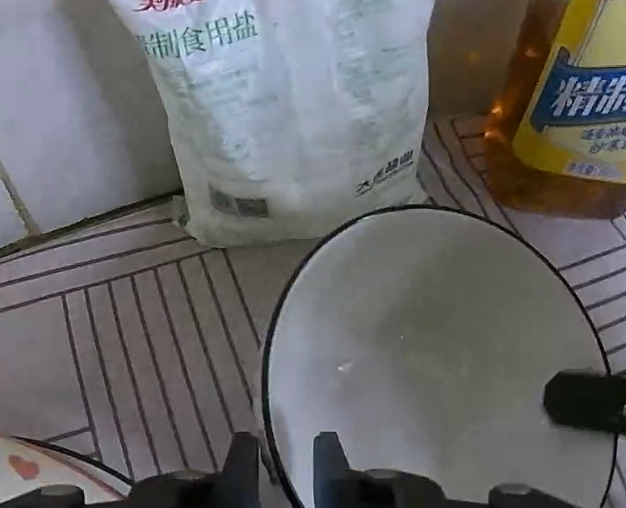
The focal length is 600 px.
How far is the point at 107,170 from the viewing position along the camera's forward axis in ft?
0.826

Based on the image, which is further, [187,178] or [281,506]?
[187,178]

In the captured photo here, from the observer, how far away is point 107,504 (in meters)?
0.083

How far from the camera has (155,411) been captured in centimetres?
20.3

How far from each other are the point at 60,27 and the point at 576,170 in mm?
213

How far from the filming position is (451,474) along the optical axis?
0.172m

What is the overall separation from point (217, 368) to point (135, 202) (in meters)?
0.091

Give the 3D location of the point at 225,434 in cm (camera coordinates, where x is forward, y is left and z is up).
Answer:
(20.0, 3.0, -6.3)

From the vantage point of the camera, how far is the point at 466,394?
181 mm

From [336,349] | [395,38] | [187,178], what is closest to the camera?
[336,349]

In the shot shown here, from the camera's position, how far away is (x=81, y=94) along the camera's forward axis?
0.712 feet

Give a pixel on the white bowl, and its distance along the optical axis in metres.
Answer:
[436, 358], 0.183 metres

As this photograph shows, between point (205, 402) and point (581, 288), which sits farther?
point (581, 288)

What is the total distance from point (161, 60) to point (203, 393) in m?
0.116

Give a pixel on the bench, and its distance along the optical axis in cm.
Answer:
[129, 342], 21.9 cm

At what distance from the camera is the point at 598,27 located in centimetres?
18.5

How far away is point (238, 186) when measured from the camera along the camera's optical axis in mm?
209

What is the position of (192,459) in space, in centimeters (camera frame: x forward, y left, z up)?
(19.4, 4.1, -7.0)

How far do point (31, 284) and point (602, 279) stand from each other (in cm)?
24.7
